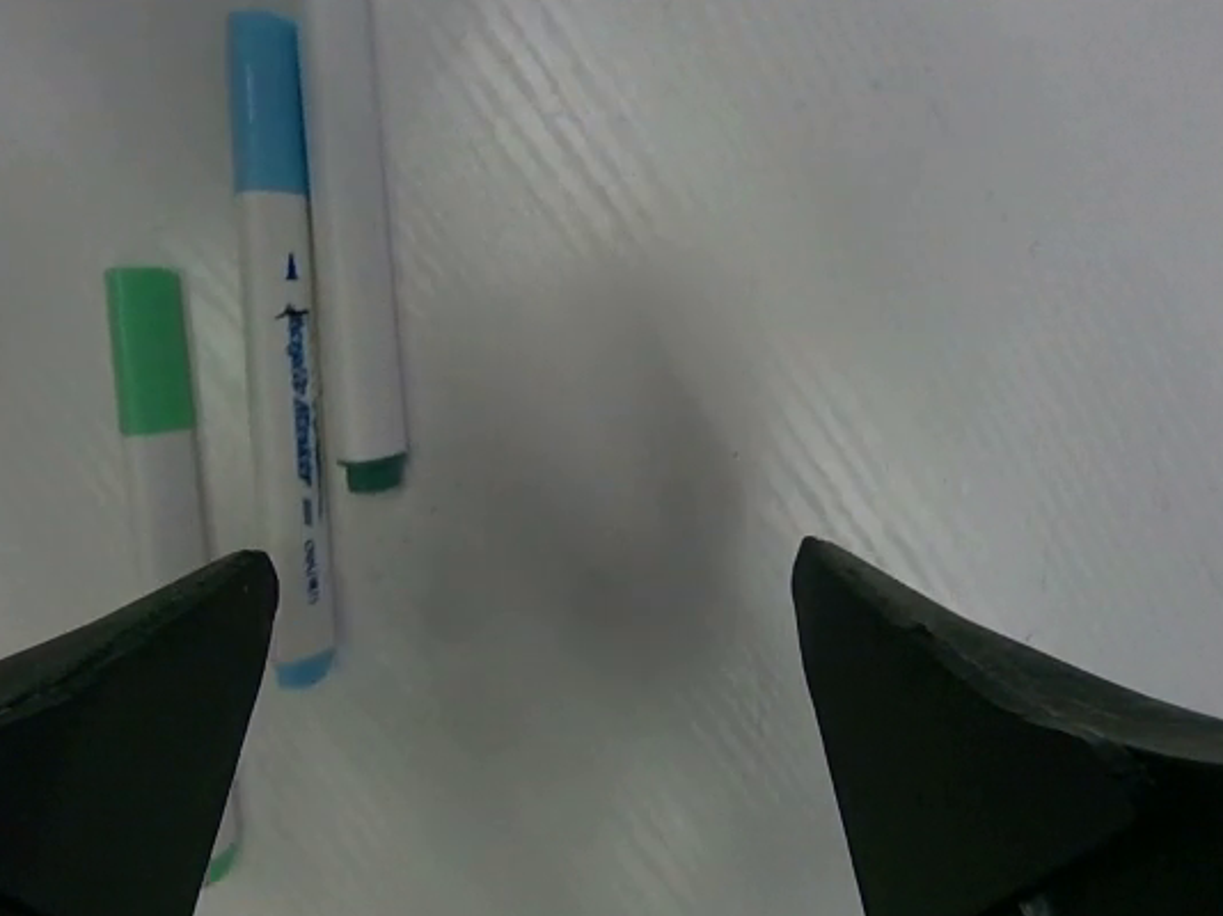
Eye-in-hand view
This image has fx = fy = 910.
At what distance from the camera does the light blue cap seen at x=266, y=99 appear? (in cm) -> Maybe 15.8 centimetres.
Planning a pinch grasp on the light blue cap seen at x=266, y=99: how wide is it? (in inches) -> 0.5 inches
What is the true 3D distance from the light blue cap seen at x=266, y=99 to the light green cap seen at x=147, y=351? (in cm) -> Roughly 5.0 centimetres.
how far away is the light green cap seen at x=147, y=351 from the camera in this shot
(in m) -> The depth is 0.165 metres.
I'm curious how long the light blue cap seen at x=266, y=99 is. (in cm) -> 3.1 centimetres or so.
